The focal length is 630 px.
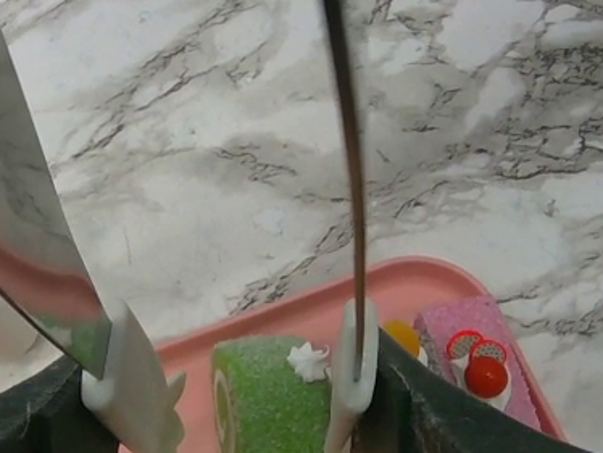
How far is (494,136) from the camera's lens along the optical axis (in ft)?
0.994

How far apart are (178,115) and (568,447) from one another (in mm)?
278

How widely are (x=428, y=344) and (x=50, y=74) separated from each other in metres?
0.252

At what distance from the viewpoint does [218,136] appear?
317 millimetres

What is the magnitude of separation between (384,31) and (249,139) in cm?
9.3

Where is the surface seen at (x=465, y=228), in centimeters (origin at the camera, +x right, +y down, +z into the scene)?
(7.2, 0.1, 28.4)

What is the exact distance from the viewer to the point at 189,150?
315 mm

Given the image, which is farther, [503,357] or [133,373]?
[503,357]

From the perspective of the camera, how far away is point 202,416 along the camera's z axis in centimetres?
25.5

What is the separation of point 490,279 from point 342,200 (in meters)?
0.074

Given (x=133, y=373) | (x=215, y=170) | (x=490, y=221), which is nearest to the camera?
(x=133, y=373)

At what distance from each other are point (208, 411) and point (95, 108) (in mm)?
173

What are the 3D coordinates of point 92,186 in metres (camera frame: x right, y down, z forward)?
(-0.104, -0.020, 0.311)

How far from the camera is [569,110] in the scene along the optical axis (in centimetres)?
30.5

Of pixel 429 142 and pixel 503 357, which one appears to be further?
pixel 429 142

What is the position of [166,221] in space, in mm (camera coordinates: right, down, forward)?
(-64, -2, 299)

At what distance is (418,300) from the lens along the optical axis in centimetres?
26.8

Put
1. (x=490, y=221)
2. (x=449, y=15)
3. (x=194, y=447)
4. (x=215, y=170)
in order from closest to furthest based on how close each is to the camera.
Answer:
(x=194, y=447) < (x=490, y=221) < (x=215, y=170) < (x=449, y=15)

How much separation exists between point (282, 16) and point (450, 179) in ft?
0.429

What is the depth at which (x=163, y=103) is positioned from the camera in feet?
1.078

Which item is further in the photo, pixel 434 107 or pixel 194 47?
pixel 194 47

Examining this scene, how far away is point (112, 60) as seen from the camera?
34.4cm

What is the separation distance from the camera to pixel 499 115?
1.010ft
